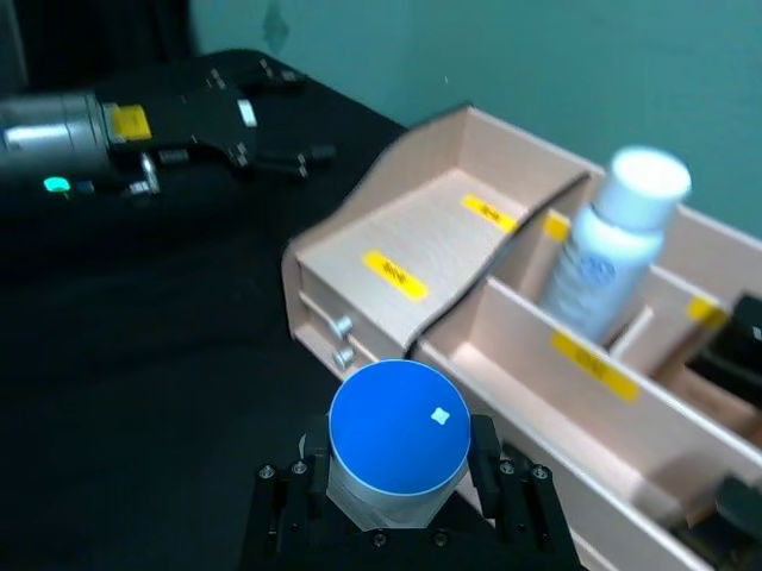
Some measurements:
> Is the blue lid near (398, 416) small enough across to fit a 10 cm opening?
yes
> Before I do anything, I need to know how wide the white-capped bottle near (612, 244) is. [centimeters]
Maybe 4.1 cm.
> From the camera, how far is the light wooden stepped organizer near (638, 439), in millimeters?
Estimated at 250 mm.
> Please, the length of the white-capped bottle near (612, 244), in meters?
Maybe 0.099 m.
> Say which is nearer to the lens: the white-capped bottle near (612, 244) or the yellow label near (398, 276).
the white-capped bottle
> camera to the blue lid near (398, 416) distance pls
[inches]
That's 6.1 in.
